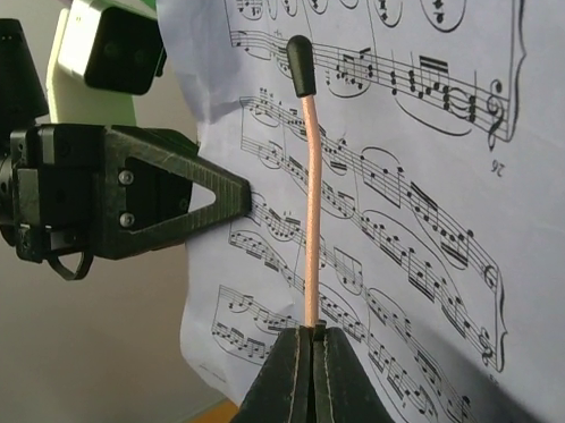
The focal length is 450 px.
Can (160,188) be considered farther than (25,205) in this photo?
Yes

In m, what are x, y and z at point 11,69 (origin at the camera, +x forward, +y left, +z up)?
(0.259, 0.155, 0.081)

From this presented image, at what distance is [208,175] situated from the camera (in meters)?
0.205

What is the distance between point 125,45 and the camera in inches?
8.87

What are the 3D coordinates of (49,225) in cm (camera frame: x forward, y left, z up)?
(21.2, 10.8, -0.6)

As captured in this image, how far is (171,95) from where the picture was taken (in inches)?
28.32

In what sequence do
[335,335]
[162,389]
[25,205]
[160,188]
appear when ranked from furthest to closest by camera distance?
[162,389], [160,188], [25,205], [335,335]

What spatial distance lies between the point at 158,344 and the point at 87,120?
2.334 ft

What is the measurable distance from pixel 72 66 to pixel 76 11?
0.087ft

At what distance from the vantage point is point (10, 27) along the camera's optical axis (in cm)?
25.8

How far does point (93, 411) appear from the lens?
84.3cm

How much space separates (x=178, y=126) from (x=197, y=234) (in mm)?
551

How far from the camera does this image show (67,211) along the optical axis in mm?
217

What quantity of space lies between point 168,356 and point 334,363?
869 millimetres

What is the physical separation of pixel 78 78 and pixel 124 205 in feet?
0.215

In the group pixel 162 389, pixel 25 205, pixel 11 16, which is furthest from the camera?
pixel 162 389

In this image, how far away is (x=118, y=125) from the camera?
8.86 inches

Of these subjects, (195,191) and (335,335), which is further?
(195,191)

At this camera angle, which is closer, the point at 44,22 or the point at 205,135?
the point at 205,135

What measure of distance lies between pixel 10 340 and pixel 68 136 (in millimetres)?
687

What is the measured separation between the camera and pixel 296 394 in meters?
0.068

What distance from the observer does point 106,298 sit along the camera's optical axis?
801mm

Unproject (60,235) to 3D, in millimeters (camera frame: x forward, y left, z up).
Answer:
(220, 106, -11)
